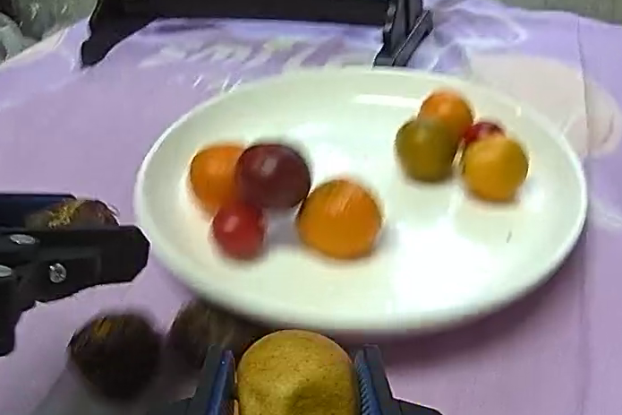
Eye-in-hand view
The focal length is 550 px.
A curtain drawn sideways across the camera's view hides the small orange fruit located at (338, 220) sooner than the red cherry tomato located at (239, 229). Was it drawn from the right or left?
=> right
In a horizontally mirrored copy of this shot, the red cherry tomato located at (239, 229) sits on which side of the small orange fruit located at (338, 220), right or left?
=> right
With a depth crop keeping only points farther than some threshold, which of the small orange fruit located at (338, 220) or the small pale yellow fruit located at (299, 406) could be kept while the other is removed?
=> the small orange fruit
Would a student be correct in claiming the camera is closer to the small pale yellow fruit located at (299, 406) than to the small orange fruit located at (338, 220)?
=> yes
